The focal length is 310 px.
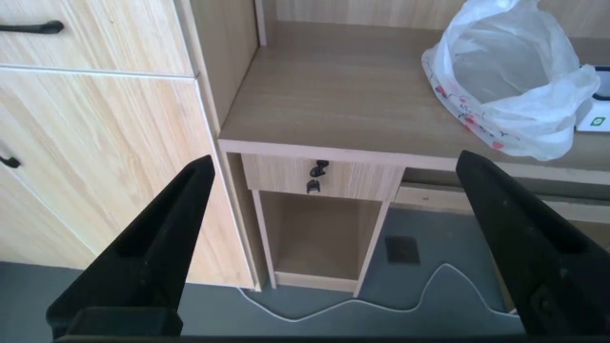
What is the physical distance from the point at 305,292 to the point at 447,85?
2.595 feet

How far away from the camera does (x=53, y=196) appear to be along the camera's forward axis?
71.7 centimetres

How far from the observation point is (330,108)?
58.3cm

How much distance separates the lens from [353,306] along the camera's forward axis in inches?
40.74

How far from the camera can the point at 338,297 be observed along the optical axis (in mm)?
1052

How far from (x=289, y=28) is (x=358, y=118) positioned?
0.37 m

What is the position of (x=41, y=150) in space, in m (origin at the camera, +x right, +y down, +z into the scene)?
(-0.502, -0.056, 0.595)

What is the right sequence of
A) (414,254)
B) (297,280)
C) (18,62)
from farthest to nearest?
1. (414,254)
2. (297,280)
3. (18,62)

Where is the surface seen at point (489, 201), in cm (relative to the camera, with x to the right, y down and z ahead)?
(6.7, 0.8, 11.2)

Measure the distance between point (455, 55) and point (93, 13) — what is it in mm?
680

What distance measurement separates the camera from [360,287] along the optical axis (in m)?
1.07

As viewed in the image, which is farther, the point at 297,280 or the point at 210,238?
the point at 297,280

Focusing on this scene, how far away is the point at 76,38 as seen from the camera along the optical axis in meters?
0.41

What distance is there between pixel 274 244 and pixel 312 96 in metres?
0.48

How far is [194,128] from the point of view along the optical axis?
0.51 metres

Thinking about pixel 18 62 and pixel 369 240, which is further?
pixel 369 240

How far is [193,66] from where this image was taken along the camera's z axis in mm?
431
